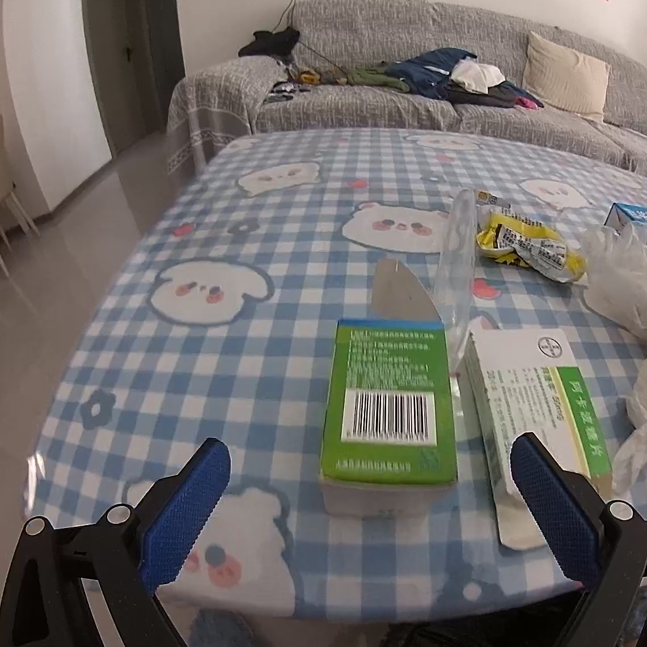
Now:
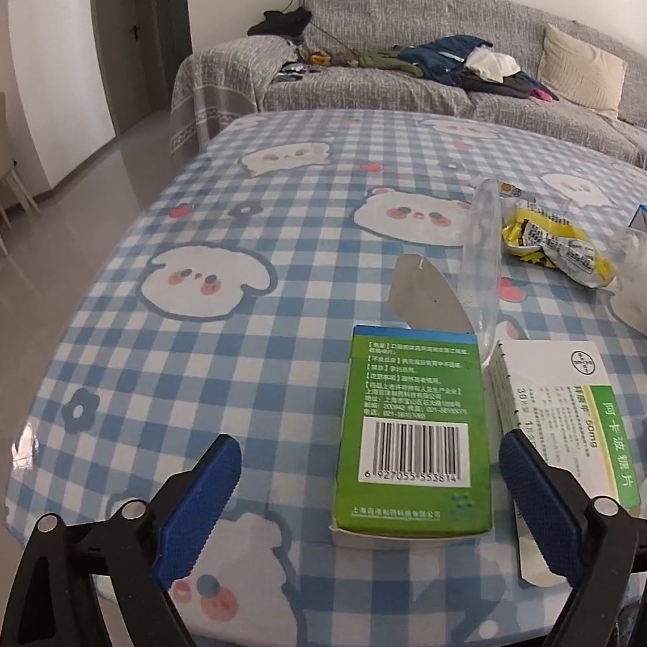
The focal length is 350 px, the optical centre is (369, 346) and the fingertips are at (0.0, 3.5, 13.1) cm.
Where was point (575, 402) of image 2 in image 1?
[542, 381]
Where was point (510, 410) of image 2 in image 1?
[481, 391]
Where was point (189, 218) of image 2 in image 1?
[191, 236]
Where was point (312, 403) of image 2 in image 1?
[307, 392]
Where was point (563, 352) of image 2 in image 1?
[531, 339]
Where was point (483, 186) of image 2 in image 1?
[460, 195]
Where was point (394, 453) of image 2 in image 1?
[371, 418]
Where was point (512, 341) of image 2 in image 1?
[483, 331]
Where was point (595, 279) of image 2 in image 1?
[566, 274]
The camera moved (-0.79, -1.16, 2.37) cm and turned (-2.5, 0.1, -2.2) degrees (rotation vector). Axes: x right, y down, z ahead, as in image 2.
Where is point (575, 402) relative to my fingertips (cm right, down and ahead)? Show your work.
Match in image 1: (542, 381)
Lens distortion: too large to triangulate
Estimated depth ≈ 13.9 cm
Right of the camera ≈ 9.5 cm
Down from the camera ≈ 2.6 cm
Offset = (right, down, depth) − fingertips = (9.5, 2.6, 13.9) − (0.0, 3.5, 13.1) = (9.5, -0.9, 0.8) cm
Between the fingers? no
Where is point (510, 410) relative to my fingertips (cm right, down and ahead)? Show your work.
Match in image 1: (481, 391)
Lens distortion: too large to triangulate
Estimated depth ≈ 14.5 cm
Right of the camera ≈ 6.3 cm
Down from the camera ≈ 2.9 cm
Offset = (right, down, depth) − fingertips = (6.3, 2.9, 14.5) − (0.0, 3.5, 13.1) = (6.3, -0.6, 1.4) cm
Between the fingers? no
